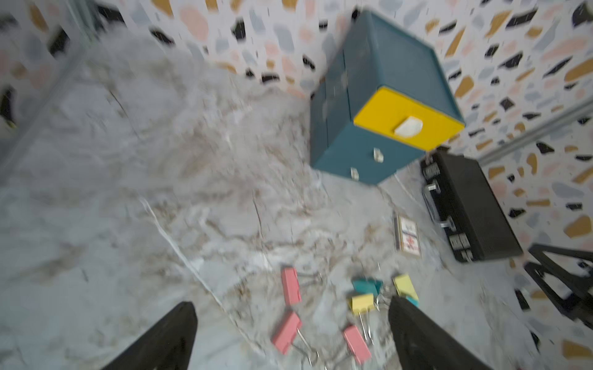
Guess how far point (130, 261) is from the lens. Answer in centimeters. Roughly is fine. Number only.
29
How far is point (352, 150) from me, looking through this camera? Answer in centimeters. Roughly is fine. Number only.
42
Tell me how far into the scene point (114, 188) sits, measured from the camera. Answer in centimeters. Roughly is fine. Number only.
32
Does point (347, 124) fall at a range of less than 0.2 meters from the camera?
No.
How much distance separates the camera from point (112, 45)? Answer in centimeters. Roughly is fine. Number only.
42
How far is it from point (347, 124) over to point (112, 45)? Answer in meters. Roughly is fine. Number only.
0.49
